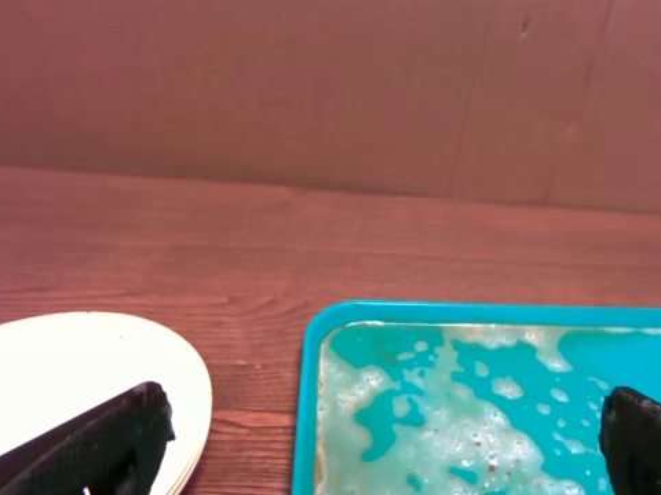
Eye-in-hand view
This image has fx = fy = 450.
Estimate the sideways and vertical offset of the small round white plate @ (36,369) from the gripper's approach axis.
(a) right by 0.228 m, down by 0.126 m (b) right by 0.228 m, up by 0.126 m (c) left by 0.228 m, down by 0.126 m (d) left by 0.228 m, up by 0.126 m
c

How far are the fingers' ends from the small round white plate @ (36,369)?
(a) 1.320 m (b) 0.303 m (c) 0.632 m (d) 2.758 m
b

